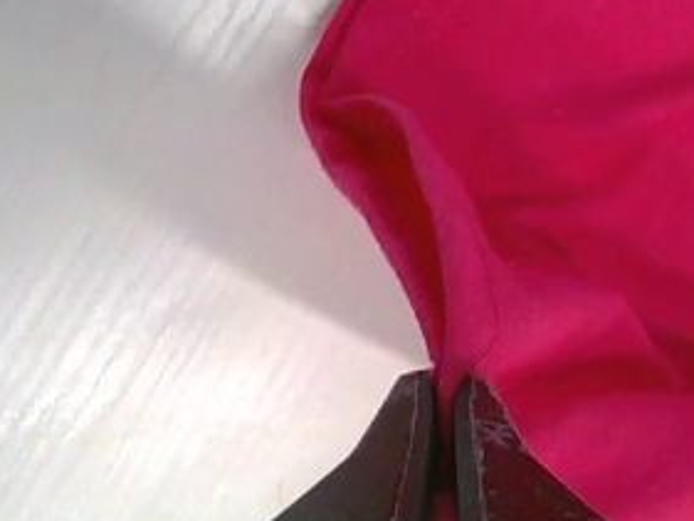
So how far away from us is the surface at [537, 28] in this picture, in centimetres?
23.1 centimetres
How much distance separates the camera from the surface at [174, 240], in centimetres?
22.8 centimetres
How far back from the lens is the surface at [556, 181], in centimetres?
24.7 centimetres
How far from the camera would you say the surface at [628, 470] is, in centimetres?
25.4 centimetres
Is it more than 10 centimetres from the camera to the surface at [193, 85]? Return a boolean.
true
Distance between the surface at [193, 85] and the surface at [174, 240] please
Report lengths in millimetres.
36 millimetres
